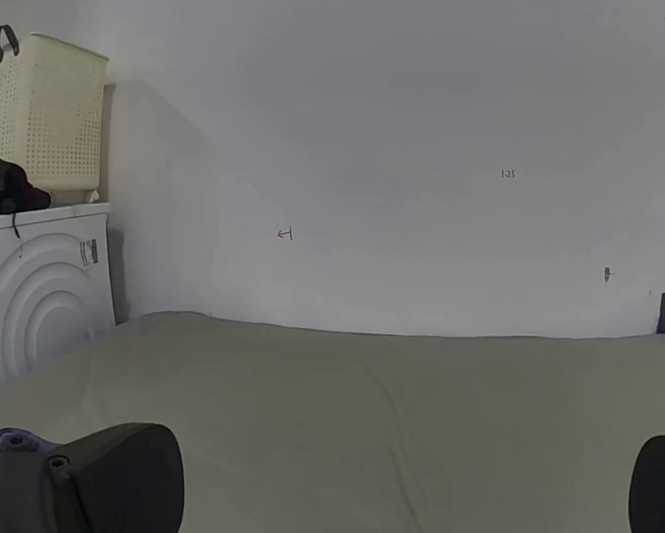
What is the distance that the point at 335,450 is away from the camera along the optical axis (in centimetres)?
57.2

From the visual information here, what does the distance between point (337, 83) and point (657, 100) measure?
100.1 cm

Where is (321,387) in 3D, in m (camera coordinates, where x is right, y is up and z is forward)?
(-0.027, -0.242, 0.791)

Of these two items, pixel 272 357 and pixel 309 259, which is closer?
pixel 272 357

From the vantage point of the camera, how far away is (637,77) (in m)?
0.877

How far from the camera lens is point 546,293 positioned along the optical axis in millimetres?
1055

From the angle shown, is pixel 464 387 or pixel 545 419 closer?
pixel 545 419

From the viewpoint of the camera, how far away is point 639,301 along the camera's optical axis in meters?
0.991

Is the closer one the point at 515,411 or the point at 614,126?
the point at 515,411

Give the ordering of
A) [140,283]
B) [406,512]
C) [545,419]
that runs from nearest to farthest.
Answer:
[406,512]
[545,419]
[140,283]

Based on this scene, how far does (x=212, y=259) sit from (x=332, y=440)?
2.693 feet

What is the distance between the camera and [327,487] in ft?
1.601

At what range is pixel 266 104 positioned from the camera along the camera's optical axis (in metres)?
1.146

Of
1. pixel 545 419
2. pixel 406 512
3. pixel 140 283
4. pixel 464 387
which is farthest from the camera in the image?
pixel 140 283

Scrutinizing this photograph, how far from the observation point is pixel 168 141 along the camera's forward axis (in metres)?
1.240

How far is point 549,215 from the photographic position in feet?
3.341

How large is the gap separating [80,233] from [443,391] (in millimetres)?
1084

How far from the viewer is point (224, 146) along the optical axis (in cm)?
119.7

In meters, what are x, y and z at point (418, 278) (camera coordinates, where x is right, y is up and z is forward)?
(0.245, -0.036, 1.131)

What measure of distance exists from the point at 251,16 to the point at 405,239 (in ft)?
2.827

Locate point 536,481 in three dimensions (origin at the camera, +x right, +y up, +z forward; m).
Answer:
(0.268, -0.305, 0.454)

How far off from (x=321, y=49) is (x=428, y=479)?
1.116 meters

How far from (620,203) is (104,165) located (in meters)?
1.742
